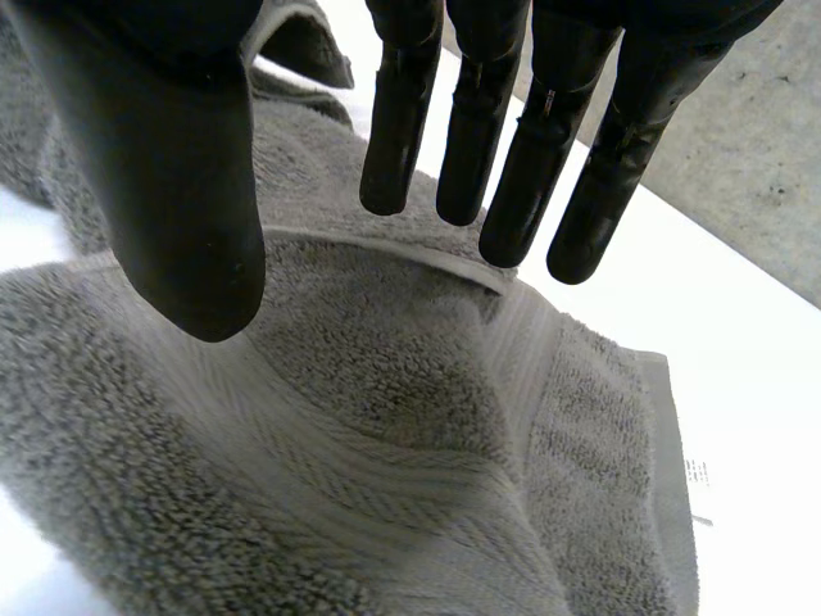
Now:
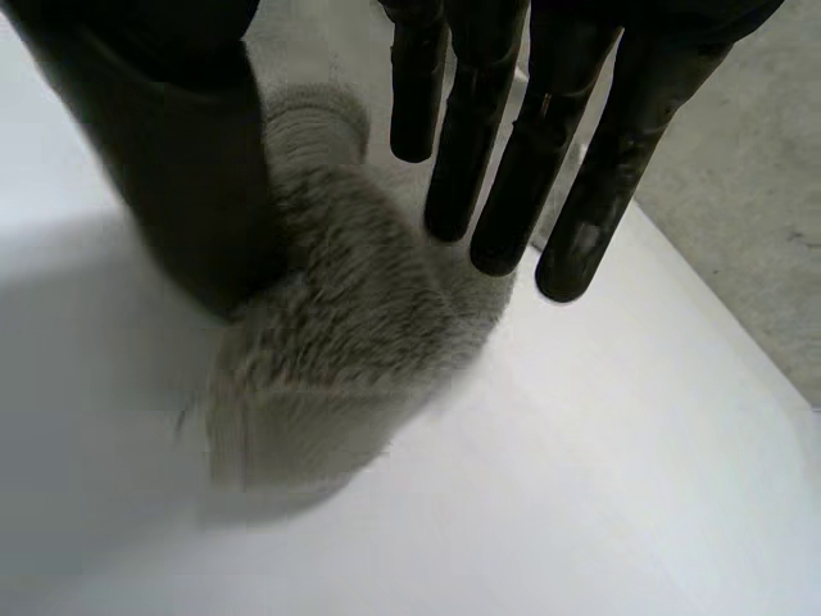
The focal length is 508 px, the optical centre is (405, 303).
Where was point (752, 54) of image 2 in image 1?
out of view
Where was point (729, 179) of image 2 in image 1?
out of view
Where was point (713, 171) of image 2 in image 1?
out of view
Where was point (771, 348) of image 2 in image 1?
out of view
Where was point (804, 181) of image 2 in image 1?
out of view
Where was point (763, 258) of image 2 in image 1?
out of view
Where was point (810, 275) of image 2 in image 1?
out of view
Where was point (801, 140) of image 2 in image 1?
out of view
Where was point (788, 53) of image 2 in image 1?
out of view
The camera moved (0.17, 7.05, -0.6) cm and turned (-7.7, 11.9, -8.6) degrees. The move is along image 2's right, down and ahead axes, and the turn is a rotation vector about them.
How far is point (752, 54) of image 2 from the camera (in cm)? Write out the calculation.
Same point in image 1: out of view, so can't triangulate
Depth ≈ 56.1 cm
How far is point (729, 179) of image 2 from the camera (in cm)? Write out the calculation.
Same point in image 1: out of view, so can't triangulate
Depth ≈ 60.3 cm
